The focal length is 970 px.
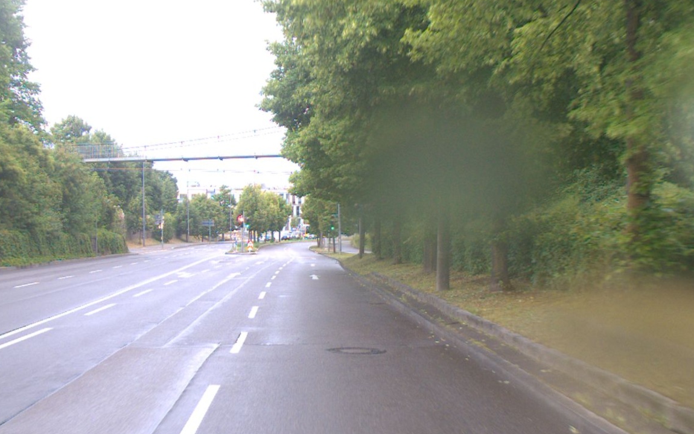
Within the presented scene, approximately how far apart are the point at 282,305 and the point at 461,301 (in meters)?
5.27

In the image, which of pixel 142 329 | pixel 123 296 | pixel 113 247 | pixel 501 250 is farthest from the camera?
pixel 113 247

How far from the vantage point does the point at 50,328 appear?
53.0 ft

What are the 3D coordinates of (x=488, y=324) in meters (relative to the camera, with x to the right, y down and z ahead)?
(2.12, 1.54, 14.62)

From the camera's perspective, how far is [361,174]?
45553 mm

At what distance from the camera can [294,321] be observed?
60.2 ft

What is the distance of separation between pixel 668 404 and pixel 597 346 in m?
3.38

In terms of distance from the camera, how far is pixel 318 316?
1954 cm

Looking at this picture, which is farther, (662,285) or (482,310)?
(482,310)

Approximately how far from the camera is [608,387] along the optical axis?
9.02m

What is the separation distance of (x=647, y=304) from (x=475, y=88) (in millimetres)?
6871

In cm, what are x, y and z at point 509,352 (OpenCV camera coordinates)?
(207, 164, 1236)

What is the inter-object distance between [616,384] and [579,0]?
567 cm

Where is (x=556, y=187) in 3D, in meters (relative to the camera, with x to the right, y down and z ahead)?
(9.16, -1.22, 42.65)

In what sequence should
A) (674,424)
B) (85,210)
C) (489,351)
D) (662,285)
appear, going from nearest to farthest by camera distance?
(674,424)
(662,285)
(489,351)
(85,210)

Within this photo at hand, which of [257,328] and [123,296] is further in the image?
[123,296]

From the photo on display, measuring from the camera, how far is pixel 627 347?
10.5 meters

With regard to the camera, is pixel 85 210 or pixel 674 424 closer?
pixel 674 424

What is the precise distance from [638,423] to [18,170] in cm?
3876

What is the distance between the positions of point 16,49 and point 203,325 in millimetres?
60160

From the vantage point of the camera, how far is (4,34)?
213 ft

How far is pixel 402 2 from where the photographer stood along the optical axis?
41.2 ft

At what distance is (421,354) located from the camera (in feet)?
43.9
